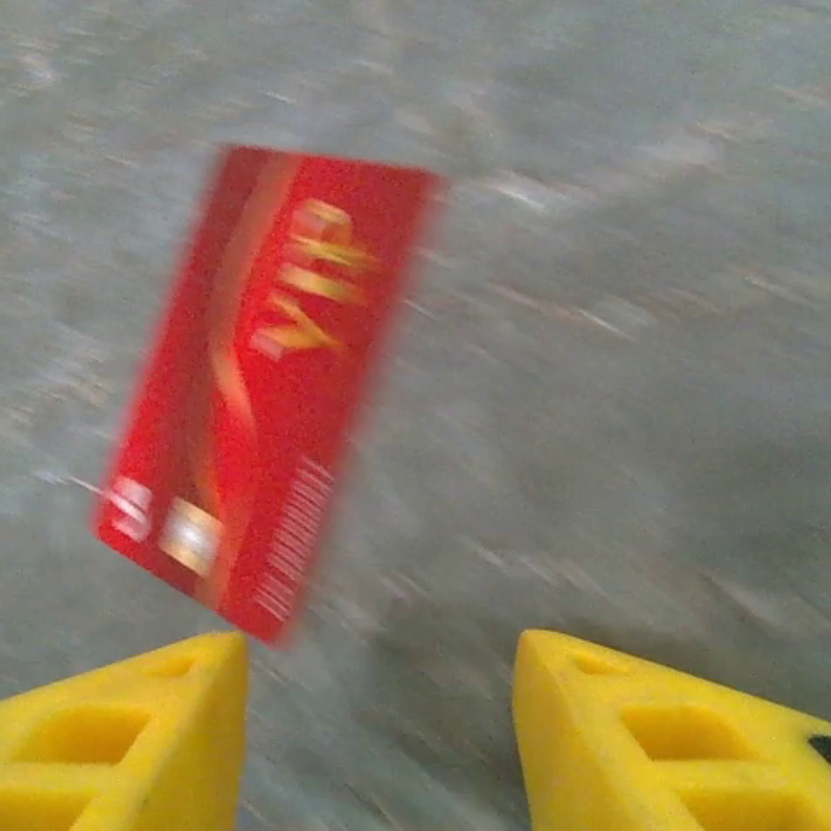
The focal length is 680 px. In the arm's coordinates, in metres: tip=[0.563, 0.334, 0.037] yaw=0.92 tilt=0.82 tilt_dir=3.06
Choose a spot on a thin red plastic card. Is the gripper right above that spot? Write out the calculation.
Thin red plastic card: at (264, 392)
Going straight down, the gripper lands at: (420, 654)
Gap right in the picture: about -0.030 m
Gap up in the picture: about 0.044 m
Picture right, in the arm's axes = (cos(yaw), sin(yaw)) = (cos(0.92), sin(0.92)) = (0.606, 0.796)
Picture up, in the arm's axes = (-sin(yaw), cos(yaw)) = (-0.796, 0.606)
Move = gap right * picture right + gap up * picture up = -0.030 * (0.606, 0.796) + 0.044 * (-0.796, 0.606) = (-0.053, 0.003) m
New position = tip + move = (0.563, 0.334) + (-0.053, 0.003) = (0.510, 0.337) m
Length of the move = sqrt((-0.053)^2 + 0.003^2) = 0.053 m
Lined up (within 0.02 m)? 0.053 >= 0.02, so no
